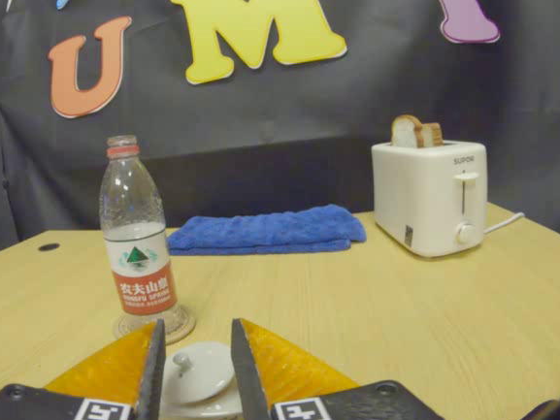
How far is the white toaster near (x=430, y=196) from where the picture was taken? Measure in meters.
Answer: The camera is 0.409 m from the white toaster near (x=430, y=196).
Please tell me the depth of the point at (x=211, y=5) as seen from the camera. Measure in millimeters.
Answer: It's 612 mm away.
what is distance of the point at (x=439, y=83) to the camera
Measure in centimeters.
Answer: Maybe 56.8 cm.
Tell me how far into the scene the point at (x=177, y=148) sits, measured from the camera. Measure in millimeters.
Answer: About 723 mm.
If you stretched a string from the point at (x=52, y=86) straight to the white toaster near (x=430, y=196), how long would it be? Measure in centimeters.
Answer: About 102.0 cm apart.
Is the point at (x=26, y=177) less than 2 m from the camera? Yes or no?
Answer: yes
